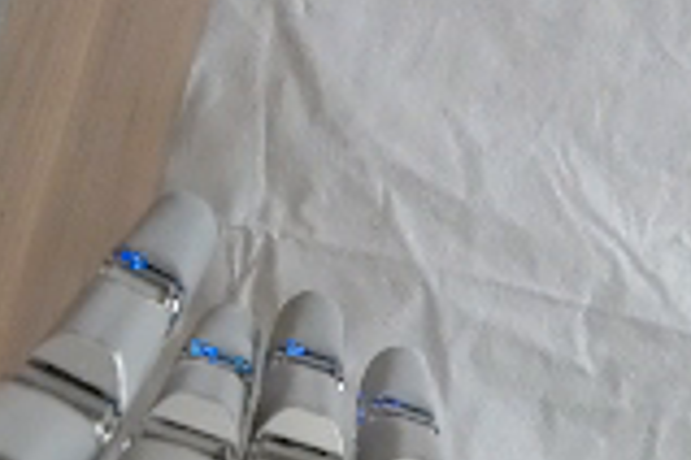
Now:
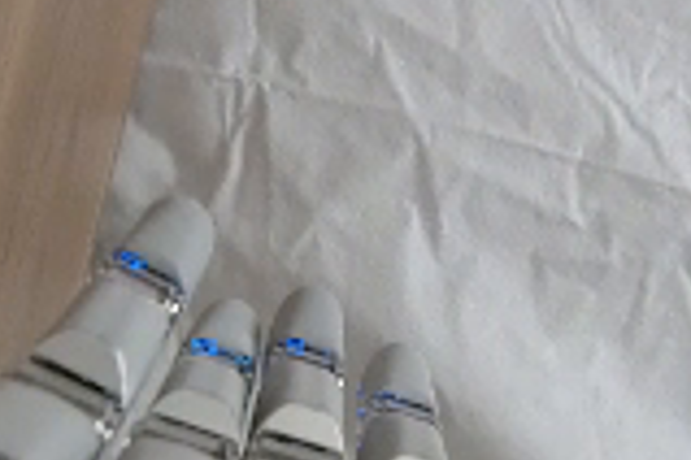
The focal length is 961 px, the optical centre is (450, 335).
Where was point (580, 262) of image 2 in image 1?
[589, 408]
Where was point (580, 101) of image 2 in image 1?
[586, 247]
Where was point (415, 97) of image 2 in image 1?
[423, 244]
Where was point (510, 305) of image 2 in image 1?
[520, 452]
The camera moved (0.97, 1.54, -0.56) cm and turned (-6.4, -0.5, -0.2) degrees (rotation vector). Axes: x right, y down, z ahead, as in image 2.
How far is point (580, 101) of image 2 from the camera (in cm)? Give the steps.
In image 1: (586, 247)
Lens distortion: small, but non-square pixels can throw off triangulation
Depth by eye ≈ 54.9 cm
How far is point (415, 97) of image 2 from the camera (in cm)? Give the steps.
In image 1: (423, 244)
Lens distortion: small, but non-square pixels can throw off triangulation
Depth by eye ≈ 53.6 cm
